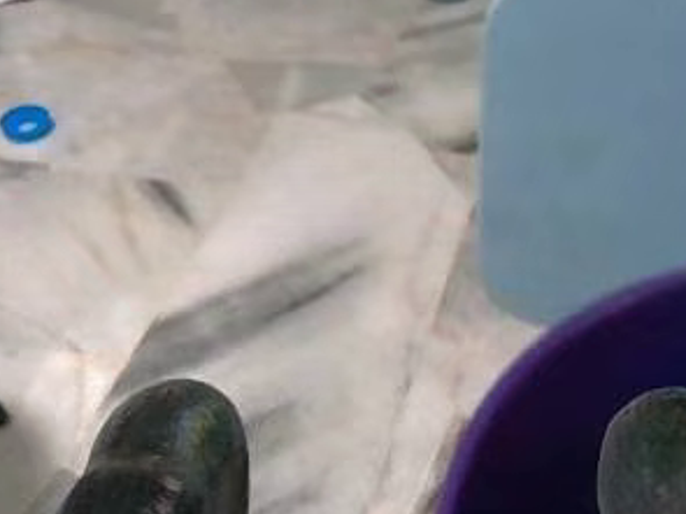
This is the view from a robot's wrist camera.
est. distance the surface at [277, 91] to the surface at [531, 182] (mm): 1008
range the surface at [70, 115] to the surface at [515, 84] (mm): 1073
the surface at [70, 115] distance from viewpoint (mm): 1396
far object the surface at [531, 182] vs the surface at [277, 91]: surface at [277, 91]
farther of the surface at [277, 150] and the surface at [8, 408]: surface at [277, 150]
